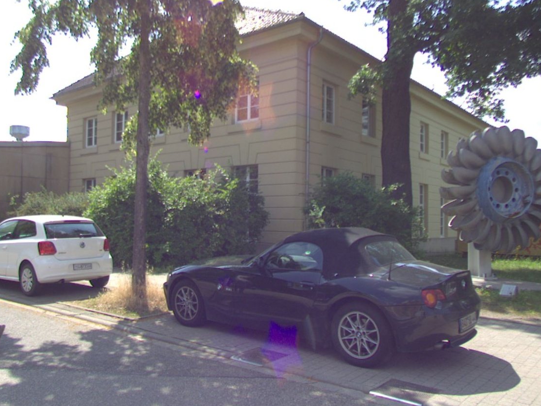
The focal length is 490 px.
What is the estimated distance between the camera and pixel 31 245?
832 centimetres

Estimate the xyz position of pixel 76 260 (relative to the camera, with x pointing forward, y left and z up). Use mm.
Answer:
(8537, 3539, -1025)

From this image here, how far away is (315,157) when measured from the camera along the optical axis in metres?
17.8

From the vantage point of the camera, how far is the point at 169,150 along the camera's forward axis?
20473 mm

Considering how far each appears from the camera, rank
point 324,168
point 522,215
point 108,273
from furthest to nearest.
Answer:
point 324,168 > point 522,215 > point 108,273

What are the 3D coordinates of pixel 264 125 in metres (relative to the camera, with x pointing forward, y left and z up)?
(17.52, 0.25, 2.67)

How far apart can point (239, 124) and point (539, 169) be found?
10.6m

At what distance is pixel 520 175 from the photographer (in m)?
10.5

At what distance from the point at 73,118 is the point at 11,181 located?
472cm

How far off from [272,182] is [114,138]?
395 inches

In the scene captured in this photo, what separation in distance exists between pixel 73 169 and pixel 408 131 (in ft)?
55.5

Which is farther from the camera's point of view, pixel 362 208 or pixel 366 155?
pixel 366 155

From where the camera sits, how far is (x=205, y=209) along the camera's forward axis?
46.1ft

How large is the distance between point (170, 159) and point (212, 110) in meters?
11.7

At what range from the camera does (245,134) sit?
59.1ft

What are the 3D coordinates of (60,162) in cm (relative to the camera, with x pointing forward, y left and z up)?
(2486, 1117, 211)

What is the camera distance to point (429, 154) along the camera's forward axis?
27162 mm

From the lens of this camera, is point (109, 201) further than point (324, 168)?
No

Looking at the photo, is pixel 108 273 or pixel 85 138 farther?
pixel 85 138

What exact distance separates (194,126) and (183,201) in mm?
4360

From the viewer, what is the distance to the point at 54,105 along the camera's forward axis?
83.2ft

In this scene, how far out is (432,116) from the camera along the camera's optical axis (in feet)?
90.4

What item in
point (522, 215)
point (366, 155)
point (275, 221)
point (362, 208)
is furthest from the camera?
point (366, 155)
